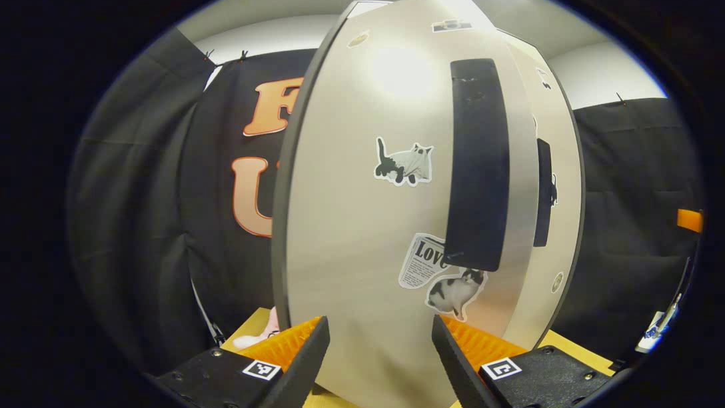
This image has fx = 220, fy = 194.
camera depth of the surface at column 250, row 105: 66.5 centimetres
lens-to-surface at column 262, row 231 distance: 64.7 centimetres
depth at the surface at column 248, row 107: 66.4 centimetres
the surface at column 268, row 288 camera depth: 65.6 centimetres
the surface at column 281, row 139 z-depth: 65.5 centimetres
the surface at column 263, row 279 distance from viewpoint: 65.4 centimetres
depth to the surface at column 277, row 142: 65.4 centimetres
